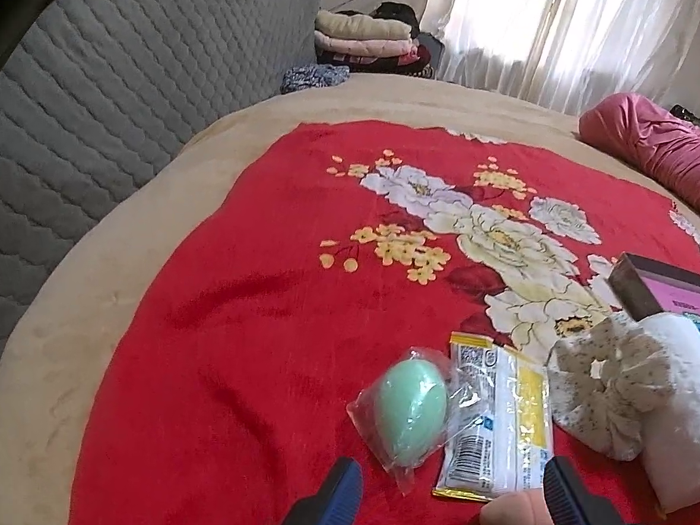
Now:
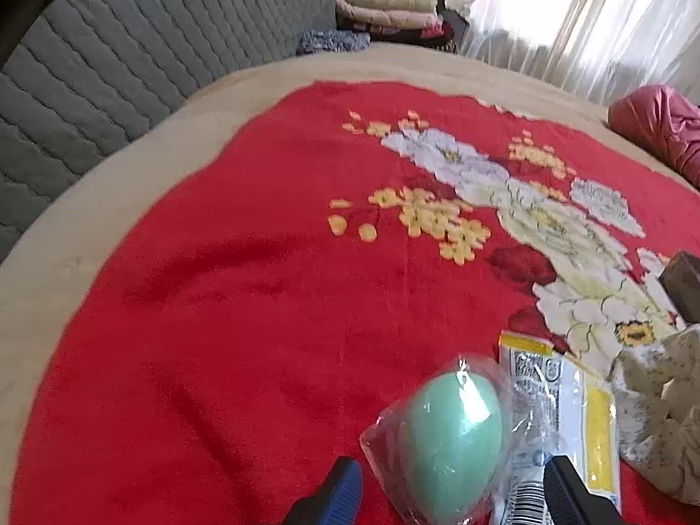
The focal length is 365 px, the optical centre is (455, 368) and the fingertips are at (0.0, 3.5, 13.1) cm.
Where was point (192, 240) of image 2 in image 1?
[212, 277]
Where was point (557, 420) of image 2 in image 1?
[494, 393]
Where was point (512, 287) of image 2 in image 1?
[466, 299]
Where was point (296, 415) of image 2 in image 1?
[302, 397]
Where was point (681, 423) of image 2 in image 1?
[604, 392]
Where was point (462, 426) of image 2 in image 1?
[414, 395]
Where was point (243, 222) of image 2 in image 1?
[252, 262]
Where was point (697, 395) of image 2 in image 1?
[615, 369]
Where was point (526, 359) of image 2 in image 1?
[470, 350]
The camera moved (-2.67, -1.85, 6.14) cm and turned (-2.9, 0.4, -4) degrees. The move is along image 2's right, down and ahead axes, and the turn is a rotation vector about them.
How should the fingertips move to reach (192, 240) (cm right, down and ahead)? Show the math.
Match in image 1: (212, 277)
Lens distortion: too large to triangulate
Estimated depth ≈ 17.3 cm
Right of the camera ≈ -16.4 cm
Down from the camera ≈ -8.0 cm
From the fingertips = (right, down, depth) − fingertips = (-16.4, -8.0, 17.3) − (0.0, 3.5, 13.1) = (-16.4, -11.5, 4.2) cm
Would closing now pinch that exact spot? no
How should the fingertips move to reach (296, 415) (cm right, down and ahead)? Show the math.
Match in image 1: (302, 397)
Lens distortion: small
Without the rotation = (302, 397) rotated by (2.9, -0.4, 4) degrees = (298, 368)
Disparity in y = 368 − 415 = -47 px
Pixels from centre = 368 − 368 = 0 px
Depth = (focal length × move down − pixels from centre × move ahead) ÷ disparity = (365 × (-1.85) − 0 × 6.14) ÷ (-47) = (-675.25 − 0) ÷ (-47) = -675.25 ÷ (-47) = 14.4 cm
Right of the camera ≈ -6.8 cm
Down from the camera ≈ 2.0 cm
From the fingertips = (right, down, depth) − fingertips = (-6.8, 2.0, 14.4) − (0.0, 3.5, 13.1) = (-6.8, -1.5, 1.3) cm
Would closing now pinch that exact spot? no
